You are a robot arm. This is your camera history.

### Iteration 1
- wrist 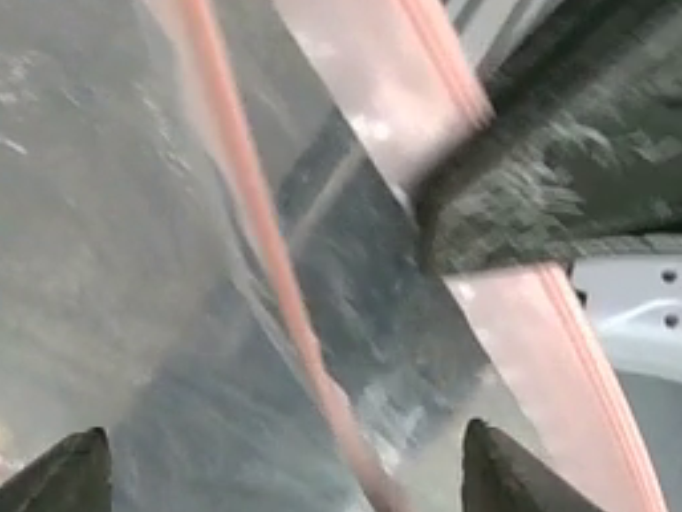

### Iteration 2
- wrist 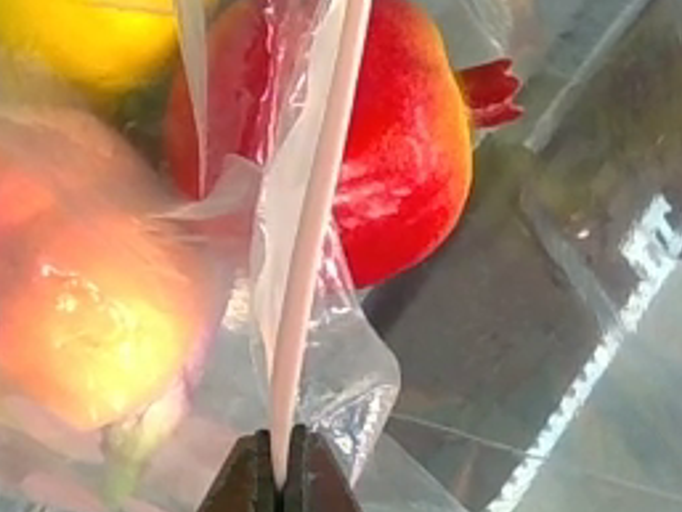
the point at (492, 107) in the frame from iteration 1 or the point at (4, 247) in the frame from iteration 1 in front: point at (492, 107) in the frame from iteration 1
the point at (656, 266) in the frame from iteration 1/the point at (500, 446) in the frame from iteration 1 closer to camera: point at (500, 446) in the frame from iteration 1
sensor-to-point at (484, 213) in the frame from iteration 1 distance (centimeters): 13.1
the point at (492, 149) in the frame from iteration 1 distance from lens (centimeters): 12.8
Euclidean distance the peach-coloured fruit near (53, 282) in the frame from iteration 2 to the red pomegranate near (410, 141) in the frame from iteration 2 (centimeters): 8.6
